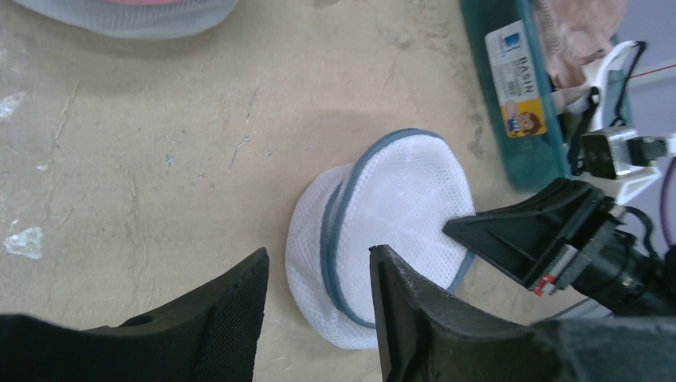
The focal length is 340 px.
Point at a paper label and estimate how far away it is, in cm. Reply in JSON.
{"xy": [512, 69], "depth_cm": 37.8}
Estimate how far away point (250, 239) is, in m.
0.25
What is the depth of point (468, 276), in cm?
39.8
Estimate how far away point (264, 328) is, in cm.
25.6
